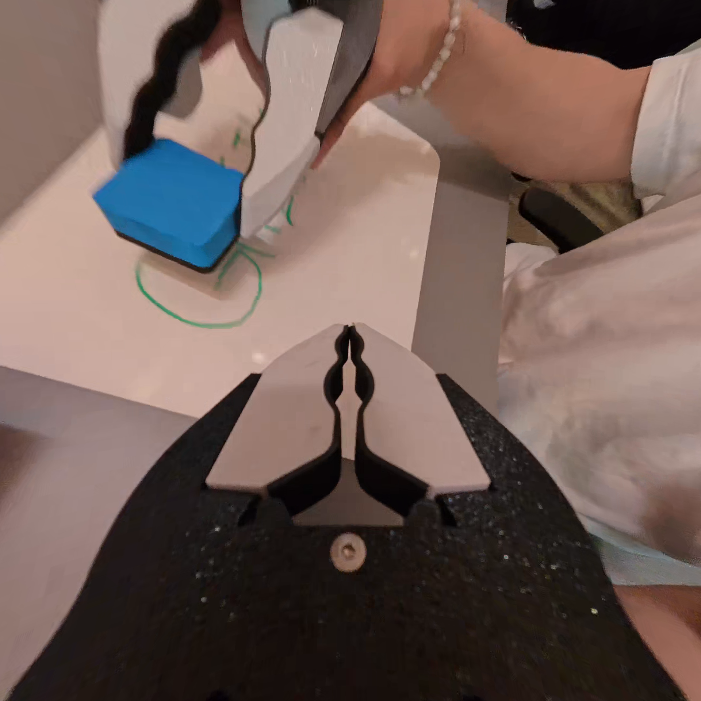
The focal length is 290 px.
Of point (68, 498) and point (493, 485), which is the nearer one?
point (493, 485)

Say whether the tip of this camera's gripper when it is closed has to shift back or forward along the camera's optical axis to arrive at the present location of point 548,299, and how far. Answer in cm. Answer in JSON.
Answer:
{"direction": "forward", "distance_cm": 16.5}

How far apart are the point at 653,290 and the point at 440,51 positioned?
240mm

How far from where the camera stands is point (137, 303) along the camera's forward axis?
0.156 meters

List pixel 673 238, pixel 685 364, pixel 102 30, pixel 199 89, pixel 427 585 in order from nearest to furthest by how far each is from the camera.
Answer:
pixel 427 585, pixel 102 30, pixel 199 89, pixel 685 364, pixel 673 238

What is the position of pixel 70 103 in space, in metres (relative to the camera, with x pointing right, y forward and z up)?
(-0.167, 0.175, 0.147)

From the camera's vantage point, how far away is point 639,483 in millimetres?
229

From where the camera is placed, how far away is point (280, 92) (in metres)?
0.123

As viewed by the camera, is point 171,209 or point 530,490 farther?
point 171,209

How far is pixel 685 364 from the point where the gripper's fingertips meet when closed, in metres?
0.241

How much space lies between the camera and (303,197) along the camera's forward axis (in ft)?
0.729

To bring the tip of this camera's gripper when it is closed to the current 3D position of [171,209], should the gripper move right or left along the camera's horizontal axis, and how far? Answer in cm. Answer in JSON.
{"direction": "left", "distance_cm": 7.7}

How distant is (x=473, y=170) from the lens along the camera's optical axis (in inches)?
13.02

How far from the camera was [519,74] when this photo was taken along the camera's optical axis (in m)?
0.228

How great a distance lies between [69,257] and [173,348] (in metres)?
0.068

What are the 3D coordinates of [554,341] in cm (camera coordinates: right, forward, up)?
(19.9, 28.6, 0.9)

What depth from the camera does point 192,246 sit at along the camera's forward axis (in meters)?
0.125

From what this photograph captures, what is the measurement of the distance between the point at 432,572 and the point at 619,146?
0.396 m

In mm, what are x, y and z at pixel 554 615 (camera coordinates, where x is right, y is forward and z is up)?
(29, 42, -38)

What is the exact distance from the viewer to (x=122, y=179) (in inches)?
4.94

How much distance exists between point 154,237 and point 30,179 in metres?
0.097

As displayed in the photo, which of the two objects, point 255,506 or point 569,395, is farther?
point 569,395

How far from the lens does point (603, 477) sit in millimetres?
249

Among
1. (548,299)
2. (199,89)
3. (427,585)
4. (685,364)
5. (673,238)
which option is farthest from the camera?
(548,299)

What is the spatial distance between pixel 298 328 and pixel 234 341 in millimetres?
40

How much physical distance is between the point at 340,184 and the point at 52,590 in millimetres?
283

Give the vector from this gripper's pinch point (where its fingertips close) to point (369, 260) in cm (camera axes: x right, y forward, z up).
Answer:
(1.5, 8.7, 6.0)
